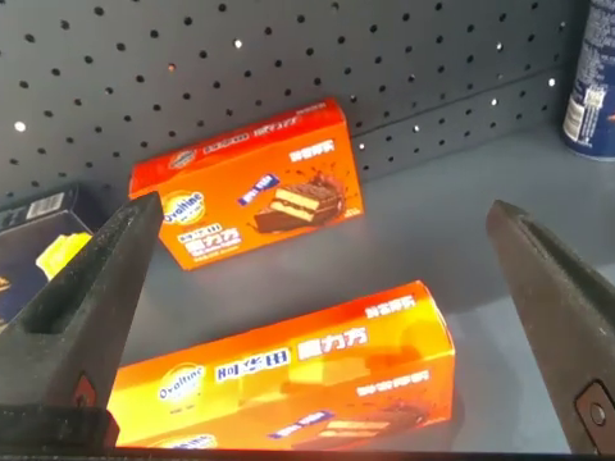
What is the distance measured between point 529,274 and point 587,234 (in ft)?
0.870

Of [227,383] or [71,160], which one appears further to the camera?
[71,160]

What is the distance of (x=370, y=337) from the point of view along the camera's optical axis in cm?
19.0

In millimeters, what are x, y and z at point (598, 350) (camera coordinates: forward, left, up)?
(80, -54, -22)

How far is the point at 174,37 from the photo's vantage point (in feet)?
0.948

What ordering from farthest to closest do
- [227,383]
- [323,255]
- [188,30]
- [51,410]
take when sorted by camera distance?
[323,255] > [188,30] > [227,383] > [51,410]

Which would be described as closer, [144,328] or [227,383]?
[227,383]

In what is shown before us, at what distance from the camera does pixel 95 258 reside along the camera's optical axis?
9.3 cm

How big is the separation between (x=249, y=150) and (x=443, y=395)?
21.0 centimetres

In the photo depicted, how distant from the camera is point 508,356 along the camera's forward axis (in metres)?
0.275

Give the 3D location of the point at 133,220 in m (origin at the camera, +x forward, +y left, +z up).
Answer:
(0.107, 0.044, 0.002)

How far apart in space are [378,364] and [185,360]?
92 millimetres

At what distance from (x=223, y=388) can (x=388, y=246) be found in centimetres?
20.6

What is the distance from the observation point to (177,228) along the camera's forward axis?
0.350 meters

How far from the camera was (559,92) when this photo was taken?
0.387 metres

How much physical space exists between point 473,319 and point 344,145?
0.157 metres

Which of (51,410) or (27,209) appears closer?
(51,410)

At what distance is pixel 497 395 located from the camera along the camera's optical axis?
0.856 ft

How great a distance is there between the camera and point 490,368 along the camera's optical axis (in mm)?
272

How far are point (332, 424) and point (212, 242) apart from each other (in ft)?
0.662

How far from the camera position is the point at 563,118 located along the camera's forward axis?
1.337ft

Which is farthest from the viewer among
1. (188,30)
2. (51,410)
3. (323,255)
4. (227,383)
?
(323,255)

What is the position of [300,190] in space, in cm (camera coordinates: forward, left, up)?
(35.1, 0.6, 3.3)
